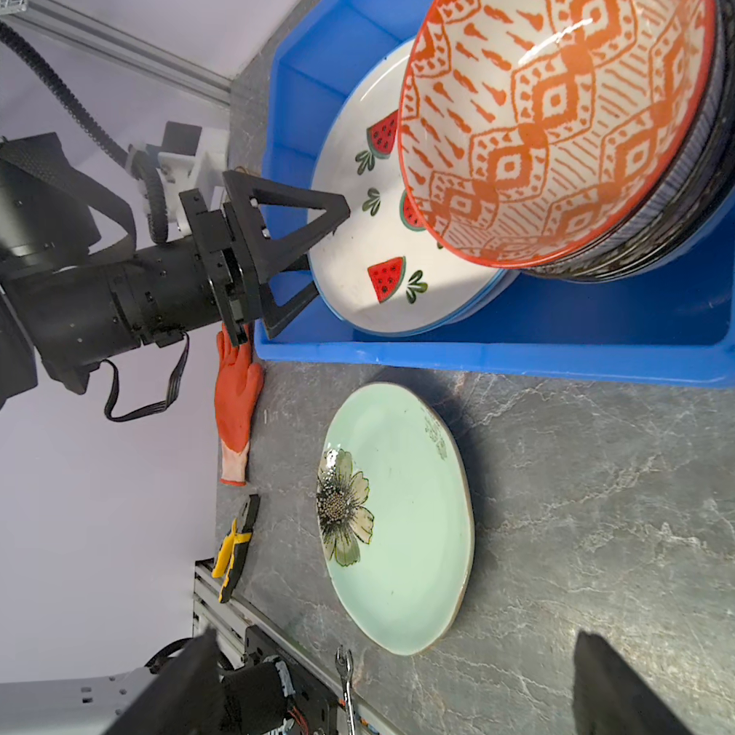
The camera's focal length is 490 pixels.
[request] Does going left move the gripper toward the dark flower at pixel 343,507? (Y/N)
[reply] Y
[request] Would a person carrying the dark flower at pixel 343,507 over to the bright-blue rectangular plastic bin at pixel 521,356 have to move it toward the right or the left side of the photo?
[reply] right
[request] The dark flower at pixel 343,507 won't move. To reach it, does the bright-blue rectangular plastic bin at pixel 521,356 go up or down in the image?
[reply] down
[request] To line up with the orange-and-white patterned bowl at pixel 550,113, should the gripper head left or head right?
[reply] right
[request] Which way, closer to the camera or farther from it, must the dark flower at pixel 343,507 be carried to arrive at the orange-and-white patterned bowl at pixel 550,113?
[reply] closer
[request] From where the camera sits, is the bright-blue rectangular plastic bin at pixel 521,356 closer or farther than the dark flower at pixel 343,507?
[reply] closer
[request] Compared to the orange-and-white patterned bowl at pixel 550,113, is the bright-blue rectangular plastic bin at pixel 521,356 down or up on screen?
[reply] down
